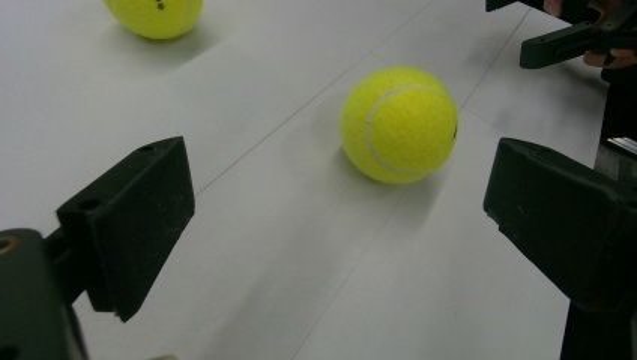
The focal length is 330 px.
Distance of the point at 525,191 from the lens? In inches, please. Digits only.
3.2
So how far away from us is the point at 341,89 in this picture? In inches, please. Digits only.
9.9
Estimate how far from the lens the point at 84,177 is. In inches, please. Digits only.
6.8
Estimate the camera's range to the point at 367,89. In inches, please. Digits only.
6.8
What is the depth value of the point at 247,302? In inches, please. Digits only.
6.0
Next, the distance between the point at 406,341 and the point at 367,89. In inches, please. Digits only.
5.1
